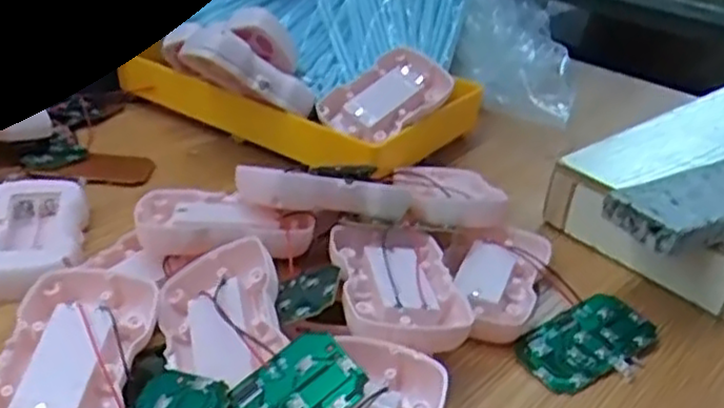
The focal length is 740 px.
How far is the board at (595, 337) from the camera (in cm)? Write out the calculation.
Edge pixels: (533, 375), (641, 315)
Physical size ≈ 6.0 cm
Apparent size = sqrt((641 - 533)^2 + (375 - 315)^2) = 124 px
Distance = focal length * physical size / apparent size = 740 * 6.0 / 124 = 35.8 cm
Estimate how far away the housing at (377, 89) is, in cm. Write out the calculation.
Edge pixels: (338, 131), (436, 62)
Physical size ≈ 7.9 cm
Apparent size = sqrt((436 - 338)^2 + (131 - 62)^2) = 120 px
Distance = focal length * physical size / apparent size = 740 * 7.9 / 120 = 48.7 cm
